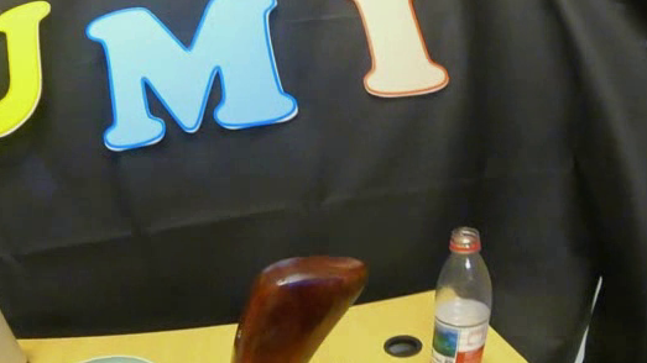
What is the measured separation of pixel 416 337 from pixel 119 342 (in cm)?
49.7

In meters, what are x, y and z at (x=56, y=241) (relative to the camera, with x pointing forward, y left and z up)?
(0.650, 0.524, -0.122)

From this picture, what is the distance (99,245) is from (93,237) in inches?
0.82

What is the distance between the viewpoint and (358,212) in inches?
28.67

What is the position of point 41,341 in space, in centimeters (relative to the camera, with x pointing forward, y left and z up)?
(56.2, 53.3, -33.8)

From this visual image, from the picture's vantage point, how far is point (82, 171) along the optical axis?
0.650 m

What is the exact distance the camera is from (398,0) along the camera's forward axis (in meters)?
0.700

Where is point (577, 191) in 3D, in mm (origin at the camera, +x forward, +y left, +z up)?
(659, -495, -2)

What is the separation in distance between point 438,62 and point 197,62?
1.469ft

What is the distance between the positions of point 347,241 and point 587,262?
497mm

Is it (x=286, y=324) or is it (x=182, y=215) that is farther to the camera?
(x=182, y=215)

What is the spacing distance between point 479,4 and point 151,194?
0.785 m

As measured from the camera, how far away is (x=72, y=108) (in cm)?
63.5

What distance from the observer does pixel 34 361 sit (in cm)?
49.0

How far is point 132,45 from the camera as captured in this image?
64.5cm

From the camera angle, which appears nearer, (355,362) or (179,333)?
(355,362)

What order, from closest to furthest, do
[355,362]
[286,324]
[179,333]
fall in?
[286,324] < [355,362] < [179,333]

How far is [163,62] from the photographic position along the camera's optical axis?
65.9 cm

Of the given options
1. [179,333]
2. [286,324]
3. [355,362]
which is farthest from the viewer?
[179,333]

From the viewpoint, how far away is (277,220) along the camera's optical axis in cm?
71.1

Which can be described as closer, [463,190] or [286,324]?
[286,324]

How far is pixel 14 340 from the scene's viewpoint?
0.461 m

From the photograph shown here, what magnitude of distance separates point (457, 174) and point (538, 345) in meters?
0.444
